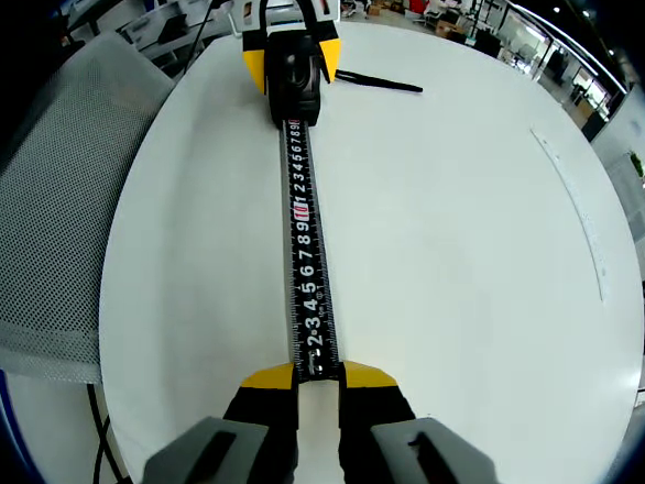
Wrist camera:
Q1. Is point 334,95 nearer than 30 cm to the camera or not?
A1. Yes.

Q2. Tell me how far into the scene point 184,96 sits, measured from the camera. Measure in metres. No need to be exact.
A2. Approximately 0.24 m.

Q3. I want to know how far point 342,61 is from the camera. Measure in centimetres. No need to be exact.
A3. Approximately 26 cm.

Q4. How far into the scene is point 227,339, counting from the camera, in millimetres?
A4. Approximately 125 mm.

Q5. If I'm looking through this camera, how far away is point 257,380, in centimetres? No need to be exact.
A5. Approximately 8 cm.

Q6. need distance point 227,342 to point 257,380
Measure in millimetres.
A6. Approximately 55 mm.

